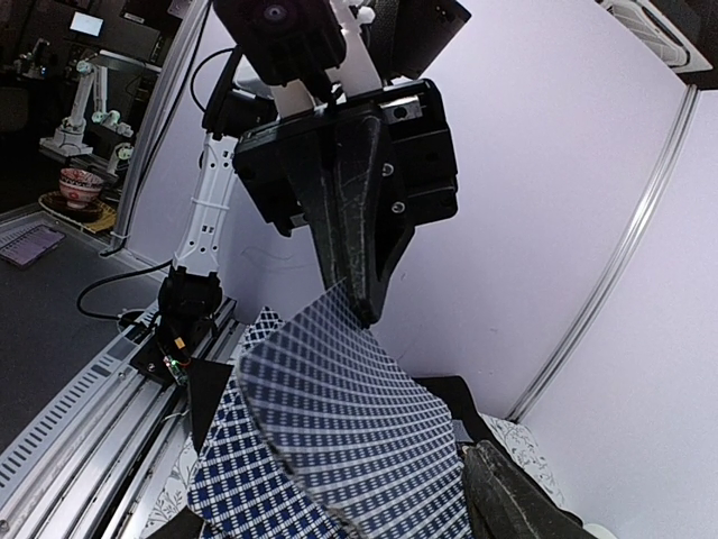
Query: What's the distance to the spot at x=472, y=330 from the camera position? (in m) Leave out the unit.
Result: 0.805
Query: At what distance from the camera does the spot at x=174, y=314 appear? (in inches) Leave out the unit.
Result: 20.0
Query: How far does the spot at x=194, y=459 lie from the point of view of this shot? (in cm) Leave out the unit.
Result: 39.8
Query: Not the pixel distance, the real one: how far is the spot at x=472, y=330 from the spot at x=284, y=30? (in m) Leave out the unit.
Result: 0.776
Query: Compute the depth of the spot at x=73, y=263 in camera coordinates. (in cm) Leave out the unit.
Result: 59.6
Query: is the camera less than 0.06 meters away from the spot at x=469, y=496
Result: No
